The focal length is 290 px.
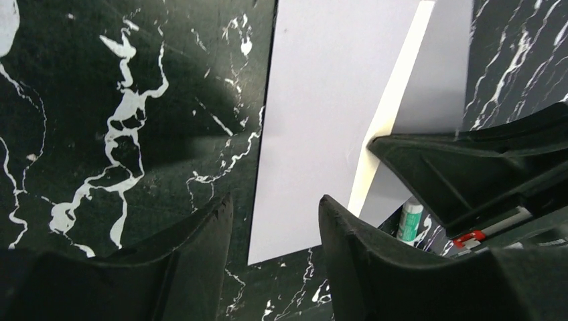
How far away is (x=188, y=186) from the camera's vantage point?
17.6cm

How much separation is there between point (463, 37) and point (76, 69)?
0.249 meters

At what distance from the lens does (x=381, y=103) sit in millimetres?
210

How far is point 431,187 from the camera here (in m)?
0.210

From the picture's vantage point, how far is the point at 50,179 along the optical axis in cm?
13.8

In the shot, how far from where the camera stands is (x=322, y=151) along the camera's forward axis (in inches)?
8.23

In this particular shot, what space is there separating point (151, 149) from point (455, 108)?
25.1 centimetres

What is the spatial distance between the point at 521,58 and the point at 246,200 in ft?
0.927

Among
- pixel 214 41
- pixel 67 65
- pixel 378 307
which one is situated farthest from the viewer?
pixel 214 41

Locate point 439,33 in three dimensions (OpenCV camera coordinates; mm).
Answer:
(112, -91, 201)

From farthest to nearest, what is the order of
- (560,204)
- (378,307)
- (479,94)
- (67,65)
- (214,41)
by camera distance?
1. (479,94)
2. (560,204)
3. (214,41)
4. (67,65)
5. (378,307)

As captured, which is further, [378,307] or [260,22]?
[260,22]

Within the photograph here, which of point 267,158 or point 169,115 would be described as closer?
point 169,115

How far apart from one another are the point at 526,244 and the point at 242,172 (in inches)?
7.63

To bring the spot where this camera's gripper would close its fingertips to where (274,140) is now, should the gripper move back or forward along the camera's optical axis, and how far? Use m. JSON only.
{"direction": "forward", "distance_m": 0.036}

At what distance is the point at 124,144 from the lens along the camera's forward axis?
14.5 cm

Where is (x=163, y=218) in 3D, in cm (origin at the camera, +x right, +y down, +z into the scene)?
(-7.2, 3.4, 18.0)

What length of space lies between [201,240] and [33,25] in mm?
103

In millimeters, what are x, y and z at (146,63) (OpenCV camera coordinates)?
(-60, -45, 130)

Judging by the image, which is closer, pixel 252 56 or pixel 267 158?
pixel 252 56

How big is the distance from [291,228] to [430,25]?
0.592 feet

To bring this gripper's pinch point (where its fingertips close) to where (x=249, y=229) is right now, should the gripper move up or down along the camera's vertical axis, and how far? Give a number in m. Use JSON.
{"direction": "down", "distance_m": 0.032}

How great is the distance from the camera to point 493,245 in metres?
0.190

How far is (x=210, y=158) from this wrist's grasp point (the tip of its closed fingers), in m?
0.049

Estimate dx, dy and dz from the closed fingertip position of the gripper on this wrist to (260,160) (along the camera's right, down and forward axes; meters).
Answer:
(-0.009, -0.020, 0.040)

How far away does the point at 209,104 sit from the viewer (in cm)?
15.4

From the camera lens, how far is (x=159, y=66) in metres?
0.133
